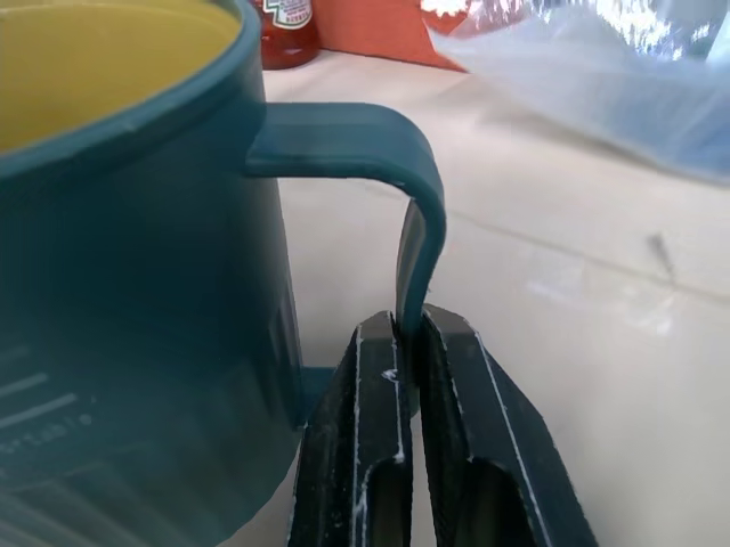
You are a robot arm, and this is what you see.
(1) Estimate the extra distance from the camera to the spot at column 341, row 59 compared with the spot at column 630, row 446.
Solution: The range offset of the spot at column 341, row 59 beyond the spot at column 630, row 446 is 10.0 inches.
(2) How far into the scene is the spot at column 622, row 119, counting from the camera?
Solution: The spot at column 622, row 119 appears at a camera distance of 9.3 inches.
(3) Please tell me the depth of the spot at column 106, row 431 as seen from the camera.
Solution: The spot at column 106, row 431 has a depth from the camera of 2.7 inches.
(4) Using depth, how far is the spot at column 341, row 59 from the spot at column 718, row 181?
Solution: The 3D distance between the spot at column 341, row 59 and the spot at column 718, row 181 comes to 11.2 inches.
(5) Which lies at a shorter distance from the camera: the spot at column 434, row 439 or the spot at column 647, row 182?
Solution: Out of the spot at column 434, row 439 and the spot at column 647, row 182, closest to the camera is the spot at column 434, row 439.
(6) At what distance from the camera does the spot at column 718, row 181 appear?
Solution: Measured from the camera, the spot at column 718, row 181 is 8.6 inches away.
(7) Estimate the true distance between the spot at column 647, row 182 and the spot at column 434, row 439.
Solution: The vector from the spot at column 647, row 182 to the spot at column 434, row 439 has a length of 8.3 inches.
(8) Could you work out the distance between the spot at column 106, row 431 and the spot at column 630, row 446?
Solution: A straight line from the spot at column 106, row 431 to the spot at column 630, row 446 would be 5.1 inches long.
